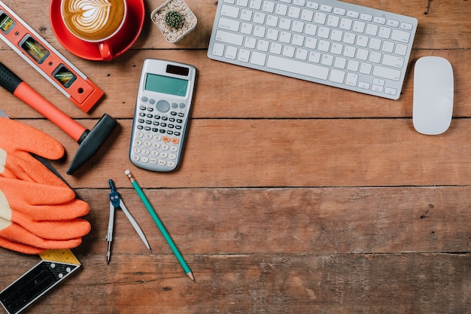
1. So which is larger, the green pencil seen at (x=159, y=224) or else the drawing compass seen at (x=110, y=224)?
green pencil
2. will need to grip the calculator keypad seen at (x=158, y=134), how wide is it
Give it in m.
0.069
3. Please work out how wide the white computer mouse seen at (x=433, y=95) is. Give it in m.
0.055
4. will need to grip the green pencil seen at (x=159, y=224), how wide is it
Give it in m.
0.007
